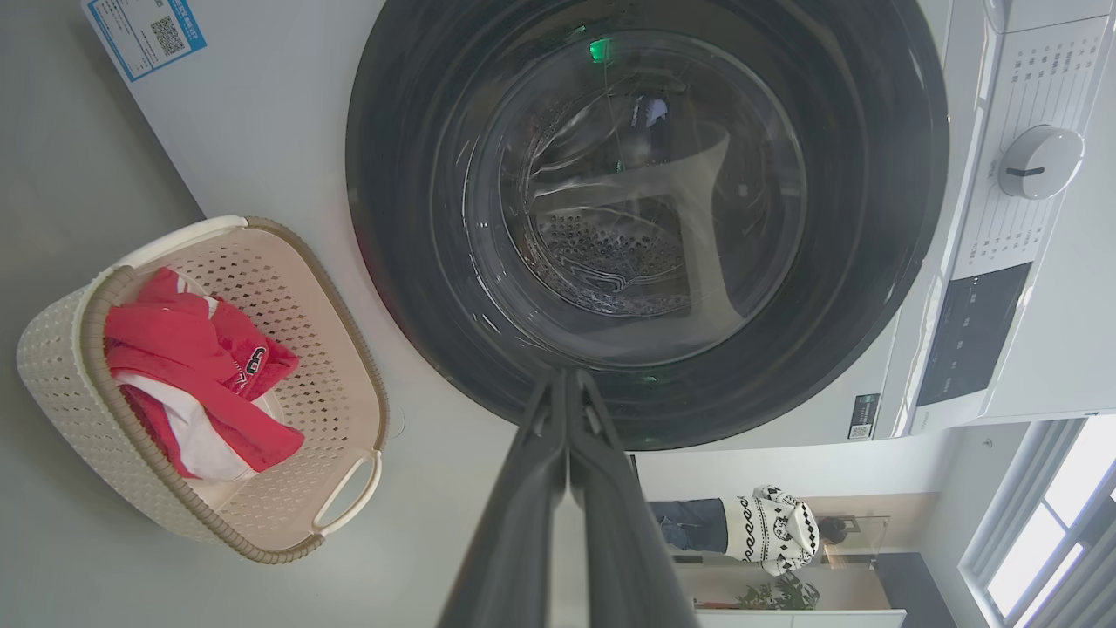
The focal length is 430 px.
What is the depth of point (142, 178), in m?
0.38
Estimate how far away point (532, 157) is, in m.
0.38
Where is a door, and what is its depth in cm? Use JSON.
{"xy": [418, 289], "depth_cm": 37.8}
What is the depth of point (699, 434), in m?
0.40
